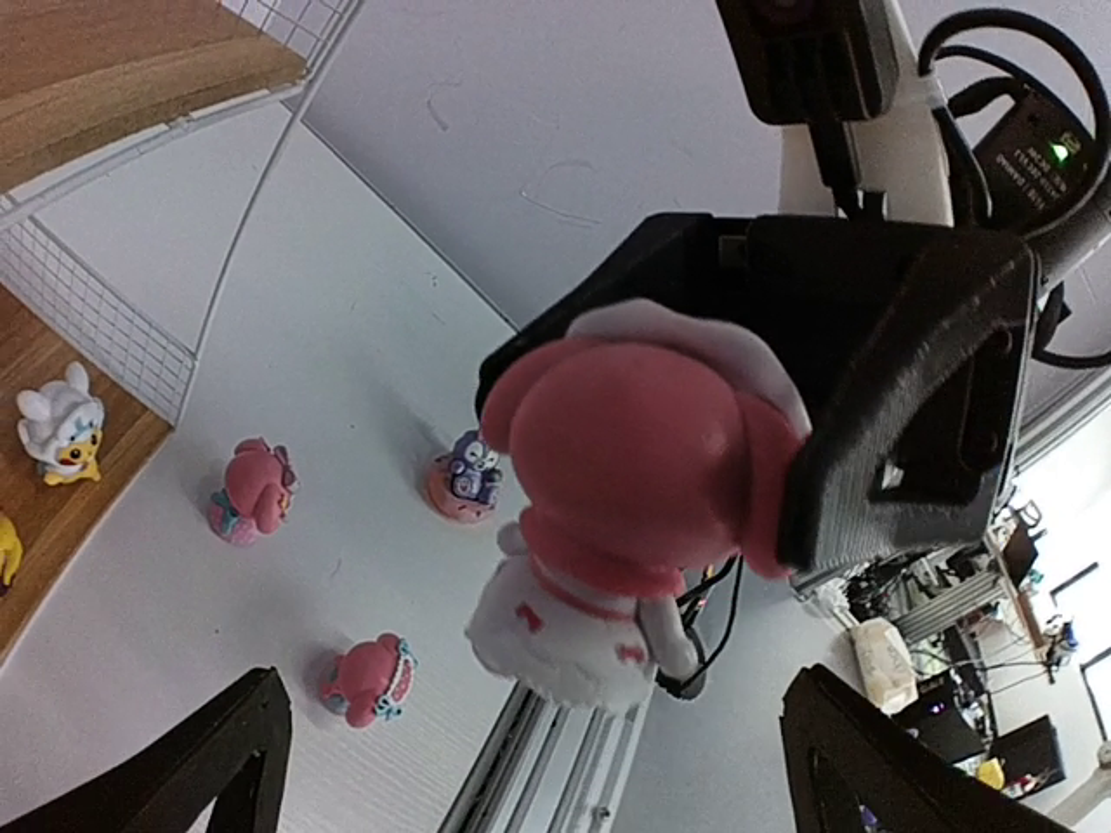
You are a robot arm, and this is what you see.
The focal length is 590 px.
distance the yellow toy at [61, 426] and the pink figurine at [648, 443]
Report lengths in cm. 27.5cm.
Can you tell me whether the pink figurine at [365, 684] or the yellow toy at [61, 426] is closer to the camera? The yellow toy.
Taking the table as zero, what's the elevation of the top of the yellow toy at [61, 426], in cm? 8.0cm.
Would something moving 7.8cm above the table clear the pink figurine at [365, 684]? Yes.
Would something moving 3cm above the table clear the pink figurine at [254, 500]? No.
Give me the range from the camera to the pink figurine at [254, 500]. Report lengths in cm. 29.7cm.
